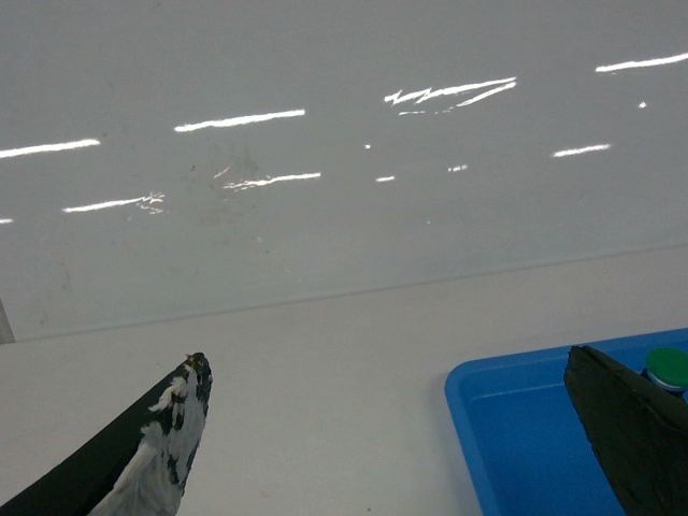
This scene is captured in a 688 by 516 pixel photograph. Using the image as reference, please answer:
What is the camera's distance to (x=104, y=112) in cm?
51.2

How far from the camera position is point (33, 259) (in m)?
0.55

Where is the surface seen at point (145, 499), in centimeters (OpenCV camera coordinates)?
(-3.4, 3.8, 7.2)

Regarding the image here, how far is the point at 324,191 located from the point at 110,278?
30.2 cm

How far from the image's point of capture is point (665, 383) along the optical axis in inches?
13.13

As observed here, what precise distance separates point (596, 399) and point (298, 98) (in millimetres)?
502

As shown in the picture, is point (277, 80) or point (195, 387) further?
point (277, 80)

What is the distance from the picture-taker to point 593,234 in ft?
1.92

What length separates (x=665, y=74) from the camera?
53.8 centimetres

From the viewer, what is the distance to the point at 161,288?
57.3 centimetres

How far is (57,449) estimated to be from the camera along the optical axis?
0.43 meters

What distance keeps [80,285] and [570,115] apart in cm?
66.8

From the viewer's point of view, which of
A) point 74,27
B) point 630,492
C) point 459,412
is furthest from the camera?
point 74,27

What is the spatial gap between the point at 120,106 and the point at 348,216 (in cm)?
30.2

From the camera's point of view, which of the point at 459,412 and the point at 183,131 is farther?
the point at 183,131

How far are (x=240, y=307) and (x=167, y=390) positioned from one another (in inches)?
20.34

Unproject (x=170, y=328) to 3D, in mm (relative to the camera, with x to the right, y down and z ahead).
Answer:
(-235, 77, 559)

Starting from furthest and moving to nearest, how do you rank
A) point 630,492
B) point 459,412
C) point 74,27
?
point 74,27 > point 459,412 > point 630,492

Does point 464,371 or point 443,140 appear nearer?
point 464,371

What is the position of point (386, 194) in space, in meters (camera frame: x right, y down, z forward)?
(0.044, -0.097, 0.556)

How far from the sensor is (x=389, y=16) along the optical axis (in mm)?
498

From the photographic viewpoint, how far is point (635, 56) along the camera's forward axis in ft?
1.74

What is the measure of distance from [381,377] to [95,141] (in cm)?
44.0
